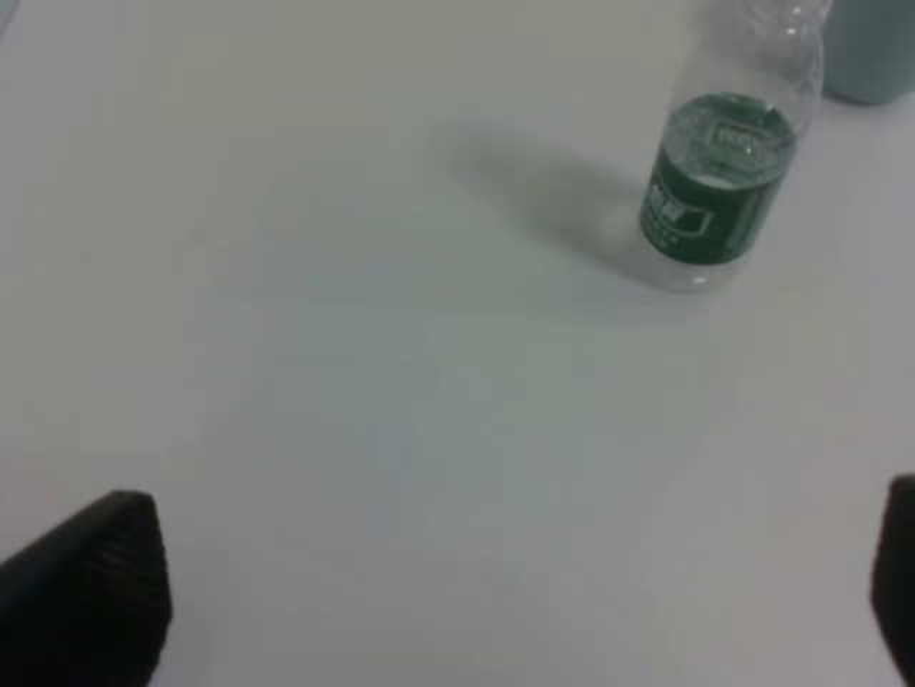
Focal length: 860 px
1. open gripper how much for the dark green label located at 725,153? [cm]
Approx. 5.0 cm
